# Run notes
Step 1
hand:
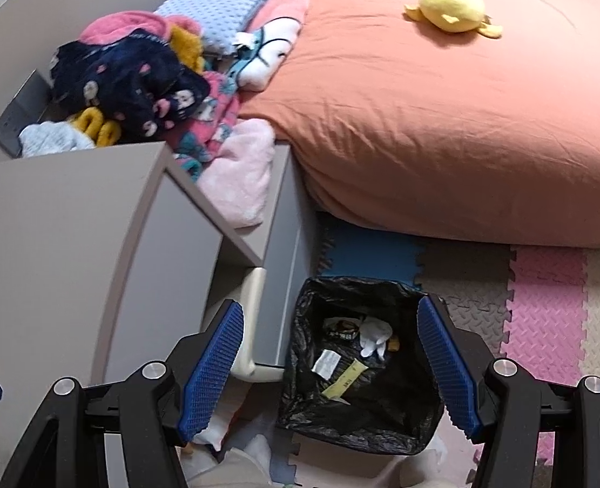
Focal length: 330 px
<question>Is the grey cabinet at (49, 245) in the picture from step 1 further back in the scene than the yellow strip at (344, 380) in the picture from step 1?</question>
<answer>nope</answer>
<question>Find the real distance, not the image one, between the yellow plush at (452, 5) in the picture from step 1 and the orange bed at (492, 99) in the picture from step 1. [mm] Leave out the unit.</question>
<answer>287</answer>
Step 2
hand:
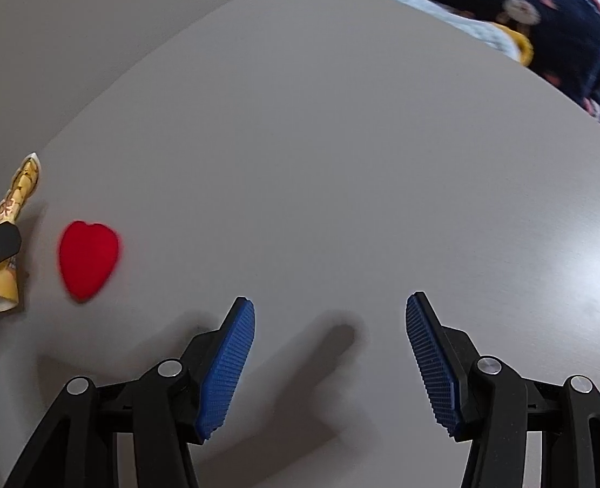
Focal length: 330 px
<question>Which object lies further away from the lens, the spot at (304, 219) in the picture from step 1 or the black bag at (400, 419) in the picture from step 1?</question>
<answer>spot at (304, 219) in the picture from step 1</answer>
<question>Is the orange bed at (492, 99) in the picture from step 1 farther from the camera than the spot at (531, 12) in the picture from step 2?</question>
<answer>yep</answer>
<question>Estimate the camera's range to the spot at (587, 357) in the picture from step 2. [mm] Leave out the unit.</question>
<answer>116</answer>
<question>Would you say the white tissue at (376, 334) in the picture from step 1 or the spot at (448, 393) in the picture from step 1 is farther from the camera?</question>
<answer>white tissue at (376, 334) in the picture from step 1</answer>
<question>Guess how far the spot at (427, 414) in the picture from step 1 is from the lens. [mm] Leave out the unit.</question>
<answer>590</answer>
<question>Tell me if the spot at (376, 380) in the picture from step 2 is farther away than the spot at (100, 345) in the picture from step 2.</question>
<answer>nope</answer>
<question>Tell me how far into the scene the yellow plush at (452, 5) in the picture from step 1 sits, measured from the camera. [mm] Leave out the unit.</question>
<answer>601</answer>
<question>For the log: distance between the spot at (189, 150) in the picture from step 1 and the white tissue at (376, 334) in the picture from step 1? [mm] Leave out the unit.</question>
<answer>648</answer>
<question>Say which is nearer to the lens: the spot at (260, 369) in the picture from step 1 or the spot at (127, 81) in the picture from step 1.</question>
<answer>spot at (127, 81) in the picture from step 1</answer>
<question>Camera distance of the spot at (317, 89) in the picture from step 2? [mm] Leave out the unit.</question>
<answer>199</answer>
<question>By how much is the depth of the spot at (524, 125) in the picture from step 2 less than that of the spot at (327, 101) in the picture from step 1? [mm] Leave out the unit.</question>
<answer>477</answer>
